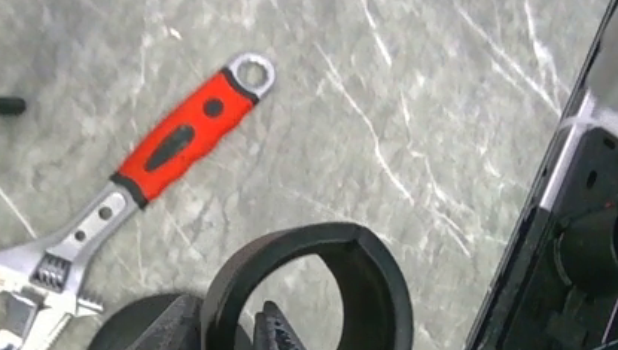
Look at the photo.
Please determine whether pixel (463, 227) is closer to the camera than pixel (33, 60). Return a boolean.
False

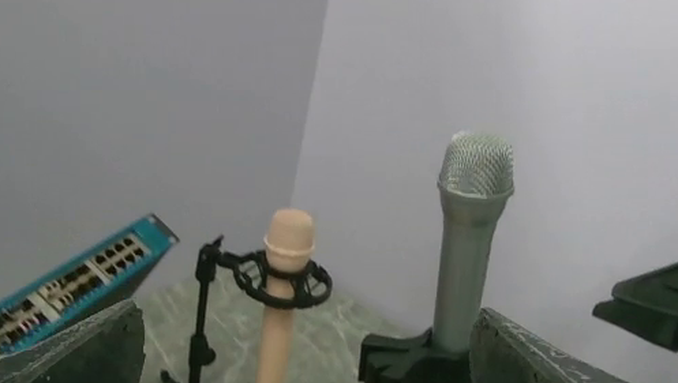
Please determine whether pixel (167, 135) is closer to the camera than pixel (445, 278). Return a boolean.
False

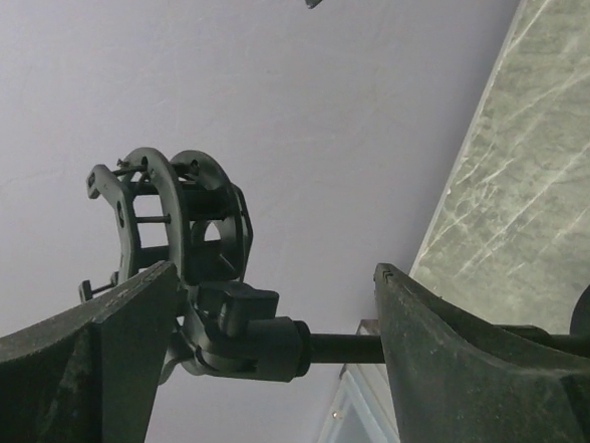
Please determine whether pixel (52, 106) is closer to the camera than pixel (211, 433). Return a boolean.
True

